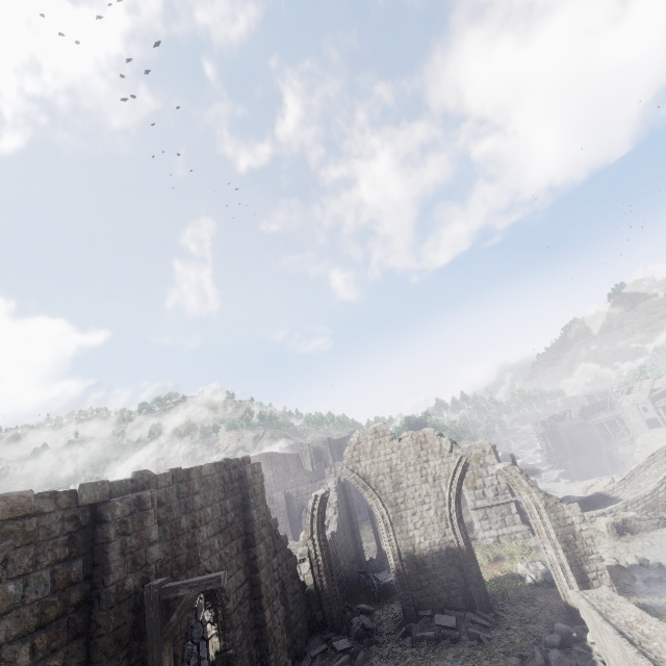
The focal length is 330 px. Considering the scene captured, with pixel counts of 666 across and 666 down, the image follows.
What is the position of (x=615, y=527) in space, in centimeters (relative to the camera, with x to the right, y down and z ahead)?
(1686, 1158, 1988)

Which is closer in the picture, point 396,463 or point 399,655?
point 399,655

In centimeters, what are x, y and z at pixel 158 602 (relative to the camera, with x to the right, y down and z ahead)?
(-314, 485, 600)

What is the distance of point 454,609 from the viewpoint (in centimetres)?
1277

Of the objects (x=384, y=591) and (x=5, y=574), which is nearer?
(x=5, y=574)

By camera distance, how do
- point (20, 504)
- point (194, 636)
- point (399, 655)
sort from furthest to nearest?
point (194, 636) > point (399, 655) > point (20, 504)

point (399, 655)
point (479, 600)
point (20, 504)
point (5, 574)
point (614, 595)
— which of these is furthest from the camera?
point (479, 600)

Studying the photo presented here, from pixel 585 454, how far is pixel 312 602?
83.2 metres

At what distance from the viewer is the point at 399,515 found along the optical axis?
14.2 m

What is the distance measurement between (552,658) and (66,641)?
11746 millimetres

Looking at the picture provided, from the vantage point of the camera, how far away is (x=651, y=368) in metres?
74.2

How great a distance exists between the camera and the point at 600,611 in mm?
7938

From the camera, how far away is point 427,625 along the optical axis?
12.3 m

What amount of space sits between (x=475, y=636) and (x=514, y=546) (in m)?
9.60

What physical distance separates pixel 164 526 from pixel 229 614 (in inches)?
141

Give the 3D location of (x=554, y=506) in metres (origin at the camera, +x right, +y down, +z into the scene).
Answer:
(8.56, 6.71, 12.89)

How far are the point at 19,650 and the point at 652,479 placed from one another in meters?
33.2

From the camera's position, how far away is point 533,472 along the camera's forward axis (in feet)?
187

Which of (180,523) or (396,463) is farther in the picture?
(396,463)

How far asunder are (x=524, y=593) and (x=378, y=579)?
6765 millimetres

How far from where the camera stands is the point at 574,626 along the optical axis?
10.9 m

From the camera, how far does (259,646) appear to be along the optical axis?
10031mm

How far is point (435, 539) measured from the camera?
1358 centimetres
